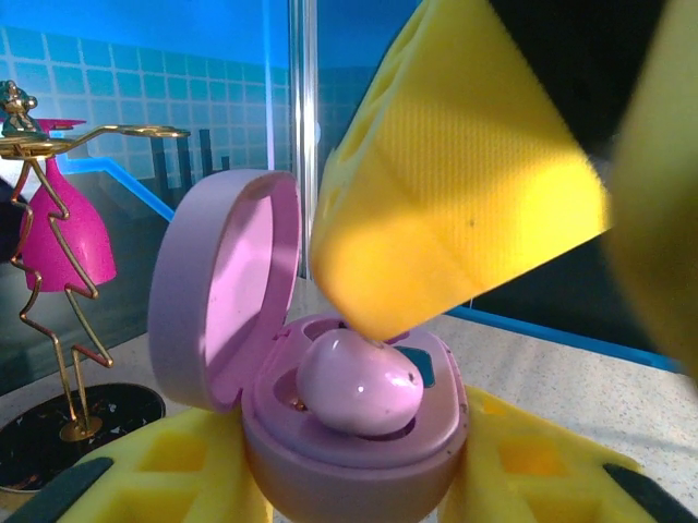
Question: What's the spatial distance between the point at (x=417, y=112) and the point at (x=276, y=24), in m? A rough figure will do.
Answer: 0.81

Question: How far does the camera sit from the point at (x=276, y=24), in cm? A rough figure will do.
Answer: 75

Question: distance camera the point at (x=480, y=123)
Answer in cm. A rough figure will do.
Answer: 6

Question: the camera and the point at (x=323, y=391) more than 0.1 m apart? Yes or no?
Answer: no

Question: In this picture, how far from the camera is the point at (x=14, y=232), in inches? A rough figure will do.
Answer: 19

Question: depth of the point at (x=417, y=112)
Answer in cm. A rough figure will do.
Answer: 6

